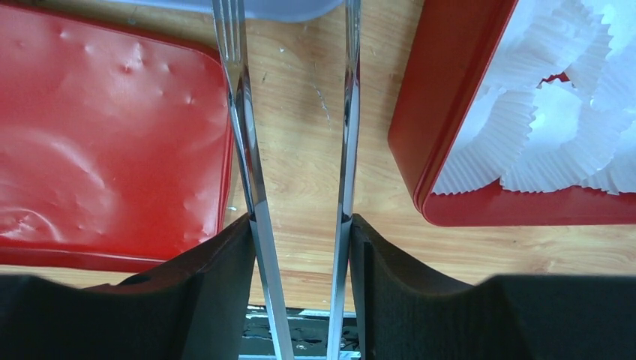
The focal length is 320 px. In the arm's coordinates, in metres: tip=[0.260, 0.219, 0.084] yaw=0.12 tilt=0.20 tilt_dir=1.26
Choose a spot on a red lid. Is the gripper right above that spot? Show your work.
Red lid: pixel (97, 142)
Spot straight below the gripper: (296, 142)
Offset right in the image ~ -0.114 m
Offset up in the image ~ 0.009 m
Image right, in the arm's axes = (cos(yaw), sin(yaw)) = (cos(0.12), sin(0.12)) = (0.993, 0.120)
Image up, in the arm's axes = (-sin(yaw), cos(yaw)) = (-0.120, 0.993)
Move = offset right * image right + offset up * image up = -0.114 * (0.993, 0.120) + 0.009 * (-0.120, 0.993) = (-0.114, -0.005) m
Target = tip + move = (0.260, 0.219) + (-0.114, -0.005) = (0.146, 0.214) m
Length of the move = sqrt((-0.114)**2 + (-0.005)**2) = 0.114 m
Lined up (within 0.02 m)? 0.114 >= 0.02, so no
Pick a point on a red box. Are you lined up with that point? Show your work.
Red box: pixel (450, 97)
Spot straight below the gripper: (296, 142)
Offset right in the image ~ 0.063 m
Offset up in the image ~ 0.052 m
Image right, in the arm's axes = (cos(yaw), sin(yaw)) = (cos(0.12), sin(0.12)) = (0.993, 0.120)
Image up, in the arm's axes = (-sin(yaw), cos(yaw)) = (-0.120, 0.993)
Move = offset right * image right + offset up * image up = 0.063 * (0.993, 0.120) + 0.052 * (-0.120, 0.993) = (0.056, 0.059) m
Target = tip + move = (0.260, 0.219) + (0.056, 0.059) = (0.316, 0.278) m
Length of the move = sqrt(0.056**2 + 0.059**2) = 0.081 m
Lined up (within 0.02 m)? 0.081 >= 0.02, so no
